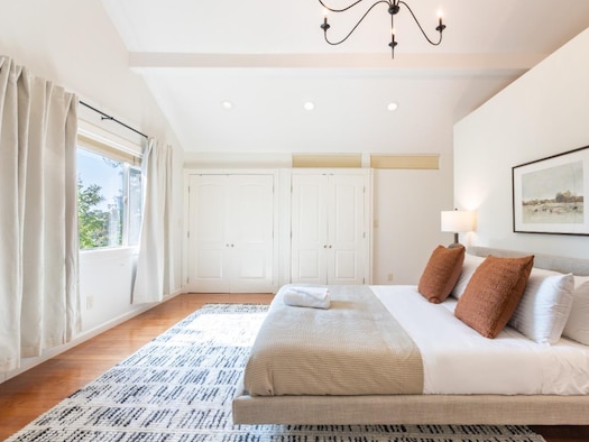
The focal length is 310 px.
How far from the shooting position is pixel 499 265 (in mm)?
1844

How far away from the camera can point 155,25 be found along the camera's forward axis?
3322 mm

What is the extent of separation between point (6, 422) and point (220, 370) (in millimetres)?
1167

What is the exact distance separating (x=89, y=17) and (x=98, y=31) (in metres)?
0.13

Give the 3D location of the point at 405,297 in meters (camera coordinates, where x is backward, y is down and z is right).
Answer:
(-2.58, 0.65, 0.95)

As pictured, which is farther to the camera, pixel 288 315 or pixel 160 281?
pixel 160 281

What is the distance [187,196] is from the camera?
16.9ft

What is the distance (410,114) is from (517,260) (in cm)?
303

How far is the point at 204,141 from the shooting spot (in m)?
5.02

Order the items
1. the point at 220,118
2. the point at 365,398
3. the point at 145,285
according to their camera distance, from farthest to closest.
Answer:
1. the point at 220,118
2. the point at 145,285
3. the point at 365,398

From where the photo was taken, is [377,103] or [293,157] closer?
[377,103]

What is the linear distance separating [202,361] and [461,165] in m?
3.43

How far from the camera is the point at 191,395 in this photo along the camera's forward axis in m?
2.07

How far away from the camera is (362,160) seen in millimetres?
4961

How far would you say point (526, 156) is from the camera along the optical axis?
2512mm

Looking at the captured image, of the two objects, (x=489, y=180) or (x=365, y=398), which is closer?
(x=365, y=398)

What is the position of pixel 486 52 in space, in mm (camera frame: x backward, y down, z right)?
(-3132, -1787, 2036)

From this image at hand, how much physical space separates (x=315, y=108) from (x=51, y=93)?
112 inches

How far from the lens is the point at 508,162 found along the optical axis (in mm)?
2743

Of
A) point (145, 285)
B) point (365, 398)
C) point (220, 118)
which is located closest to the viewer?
point (365, 398)

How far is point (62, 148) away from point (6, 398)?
1749 millimetres

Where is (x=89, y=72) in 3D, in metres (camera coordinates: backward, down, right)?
(-3.07, -1.39, -1.90)

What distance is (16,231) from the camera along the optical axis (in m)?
2.16
